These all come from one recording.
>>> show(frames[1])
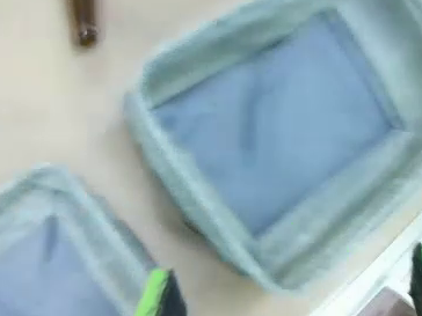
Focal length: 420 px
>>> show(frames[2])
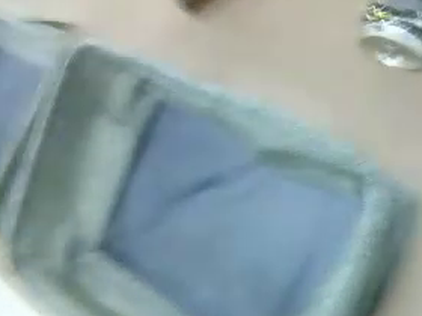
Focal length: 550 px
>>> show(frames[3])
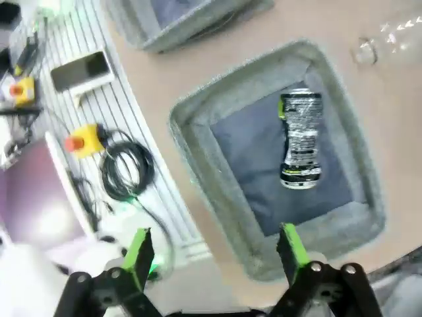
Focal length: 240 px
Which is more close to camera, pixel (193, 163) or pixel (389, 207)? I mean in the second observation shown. pixel (389, 207)
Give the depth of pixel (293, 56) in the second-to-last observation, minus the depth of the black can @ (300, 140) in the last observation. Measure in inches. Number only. 7.0
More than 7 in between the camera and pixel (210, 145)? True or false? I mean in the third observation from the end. true
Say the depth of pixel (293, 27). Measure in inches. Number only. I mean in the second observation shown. 19.0
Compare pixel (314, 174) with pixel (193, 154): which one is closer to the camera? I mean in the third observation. pixel (314, 174)
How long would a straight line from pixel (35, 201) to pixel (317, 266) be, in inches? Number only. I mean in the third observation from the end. 10.1
